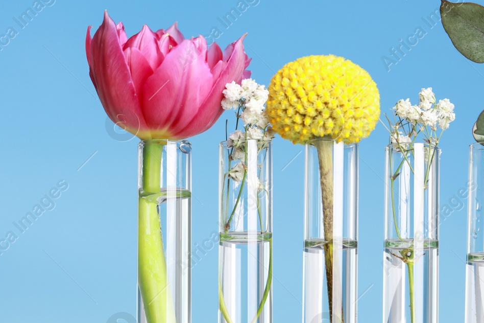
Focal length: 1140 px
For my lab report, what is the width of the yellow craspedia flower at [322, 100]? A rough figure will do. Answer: 0.03 metres
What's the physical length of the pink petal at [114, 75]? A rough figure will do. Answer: 0.04 metres
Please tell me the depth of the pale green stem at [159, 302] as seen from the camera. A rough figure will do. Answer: 0.34 metres
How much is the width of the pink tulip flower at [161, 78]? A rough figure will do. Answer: 0.05 metres
